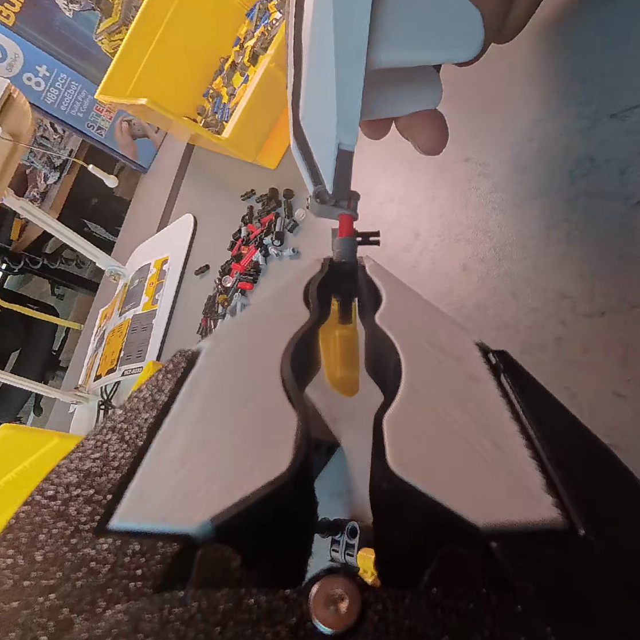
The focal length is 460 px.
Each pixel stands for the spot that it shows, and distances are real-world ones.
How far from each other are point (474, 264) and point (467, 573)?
0.503 ft

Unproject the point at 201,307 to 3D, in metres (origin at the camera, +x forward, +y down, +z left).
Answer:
(0.377, -0.011, 0.092)

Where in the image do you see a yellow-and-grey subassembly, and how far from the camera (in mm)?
[338,347], 147 mm

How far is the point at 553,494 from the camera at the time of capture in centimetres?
6.7

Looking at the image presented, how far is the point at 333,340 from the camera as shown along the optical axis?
0.147 metres

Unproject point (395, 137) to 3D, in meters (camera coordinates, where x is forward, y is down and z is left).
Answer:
(0.264, -0.107, -0.045)

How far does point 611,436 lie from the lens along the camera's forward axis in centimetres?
13.3

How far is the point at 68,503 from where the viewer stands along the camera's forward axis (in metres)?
0.070

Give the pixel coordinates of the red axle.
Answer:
(346,222)

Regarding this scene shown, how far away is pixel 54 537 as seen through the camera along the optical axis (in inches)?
2.57

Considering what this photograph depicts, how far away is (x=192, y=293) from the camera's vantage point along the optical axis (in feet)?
1.314

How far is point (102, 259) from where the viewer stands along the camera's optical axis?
1.611 feet

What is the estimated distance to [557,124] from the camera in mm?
185
